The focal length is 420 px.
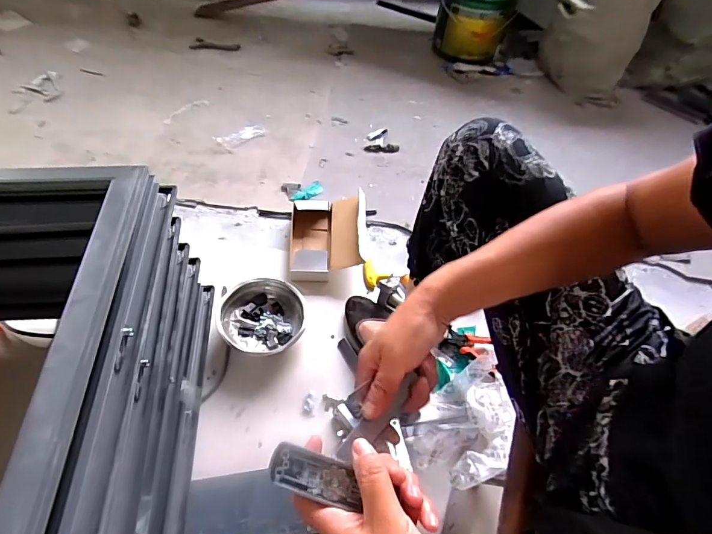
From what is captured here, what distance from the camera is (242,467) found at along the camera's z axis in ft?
2.398

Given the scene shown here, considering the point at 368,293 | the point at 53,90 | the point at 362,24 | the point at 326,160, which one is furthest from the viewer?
the point at 362,24

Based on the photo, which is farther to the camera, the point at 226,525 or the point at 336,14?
the point at 336,14

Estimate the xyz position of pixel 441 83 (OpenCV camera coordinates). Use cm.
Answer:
(32.4, -70.9, 164.0)

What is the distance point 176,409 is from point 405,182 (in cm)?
86.8

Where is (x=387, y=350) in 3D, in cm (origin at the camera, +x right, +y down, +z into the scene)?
(2.7, 7.6, 38.4)

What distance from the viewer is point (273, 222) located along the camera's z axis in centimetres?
110.7

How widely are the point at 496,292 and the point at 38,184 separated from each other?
0.582 m

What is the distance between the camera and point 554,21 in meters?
1.649

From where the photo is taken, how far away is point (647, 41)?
5.017 ft

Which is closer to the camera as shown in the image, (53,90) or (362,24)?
(53,90)

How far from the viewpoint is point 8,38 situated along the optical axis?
163.2 centimetres

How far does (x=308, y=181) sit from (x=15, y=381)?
83.3cm

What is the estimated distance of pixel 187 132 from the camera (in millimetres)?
1343

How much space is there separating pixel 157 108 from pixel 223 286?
0.828 metres

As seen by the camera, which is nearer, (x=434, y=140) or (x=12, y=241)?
(x=12, y=241)

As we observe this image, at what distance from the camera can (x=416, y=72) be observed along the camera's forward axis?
1.680 m

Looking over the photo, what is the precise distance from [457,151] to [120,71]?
1612 millimetres

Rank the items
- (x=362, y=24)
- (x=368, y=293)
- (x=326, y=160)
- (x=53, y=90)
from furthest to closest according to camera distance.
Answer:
(x=362, y=24)
(x=53, y=90)
(x=326, y=160)
(x=368, y=293)

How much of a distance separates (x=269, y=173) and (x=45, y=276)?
678 mm

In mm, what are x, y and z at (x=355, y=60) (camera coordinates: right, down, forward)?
(-8, -852, 1720)

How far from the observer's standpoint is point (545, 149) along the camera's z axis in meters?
1.444

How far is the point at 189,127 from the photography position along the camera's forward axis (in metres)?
1.358
